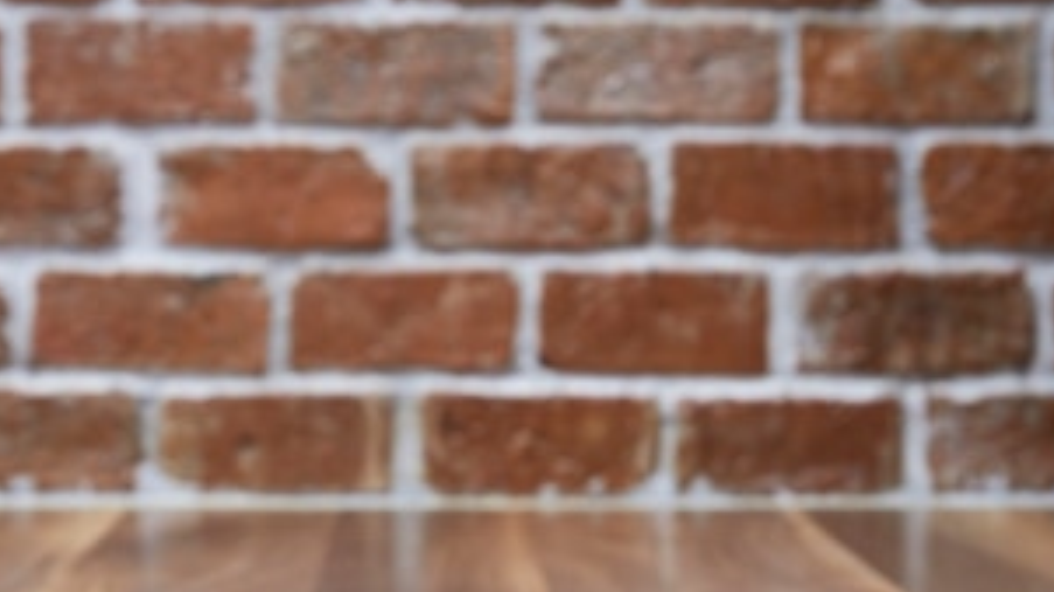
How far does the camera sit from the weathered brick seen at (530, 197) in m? 3.05m
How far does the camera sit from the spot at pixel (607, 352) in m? 3.06m
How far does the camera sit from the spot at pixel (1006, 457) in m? 3.08m
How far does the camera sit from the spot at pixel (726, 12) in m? 3.06m
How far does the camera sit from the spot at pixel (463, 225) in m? 3.05m
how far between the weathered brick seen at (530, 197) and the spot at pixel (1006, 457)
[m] 0.48m
